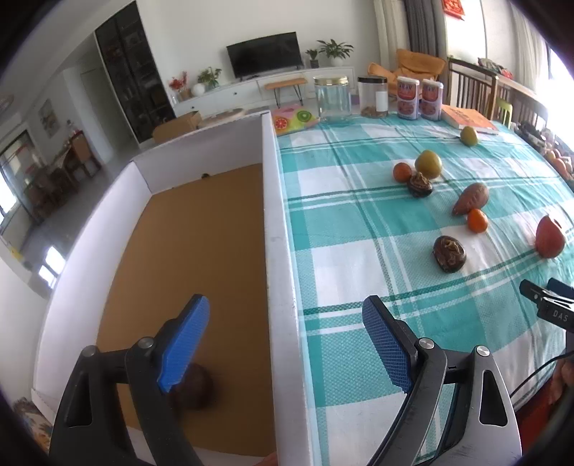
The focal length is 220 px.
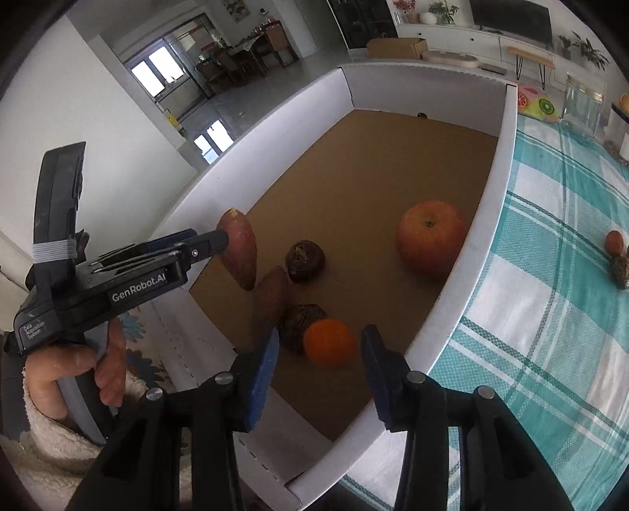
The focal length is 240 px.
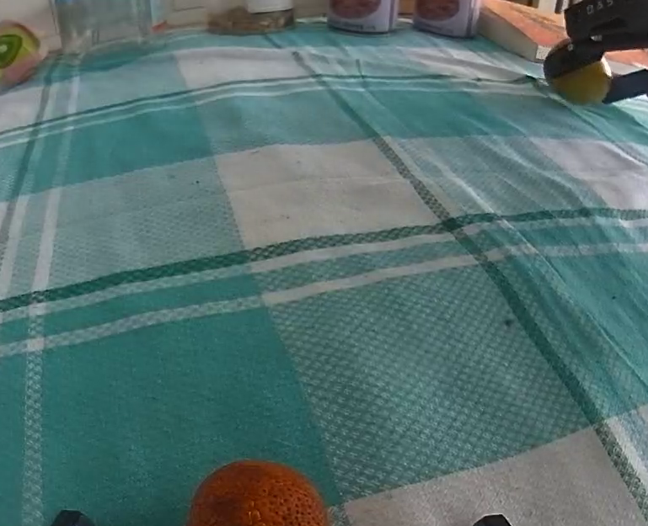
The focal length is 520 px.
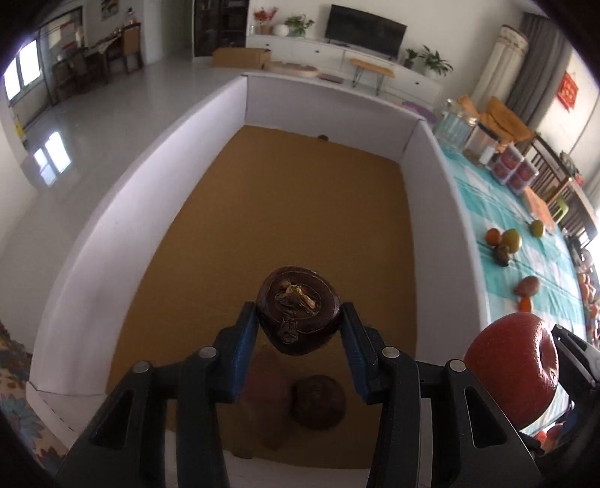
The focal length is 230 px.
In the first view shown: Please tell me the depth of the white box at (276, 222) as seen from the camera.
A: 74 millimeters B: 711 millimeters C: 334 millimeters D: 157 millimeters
D: 157 millimeters
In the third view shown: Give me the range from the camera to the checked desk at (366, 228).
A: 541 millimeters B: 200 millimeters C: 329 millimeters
B: 200 millimeters
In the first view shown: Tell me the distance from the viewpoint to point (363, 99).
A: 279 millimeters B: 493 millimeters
B: 493 millimeters
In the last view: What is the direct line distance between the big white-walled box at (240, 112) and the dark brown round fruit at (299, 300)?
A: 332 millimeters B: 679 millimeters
A: 332 millimeters
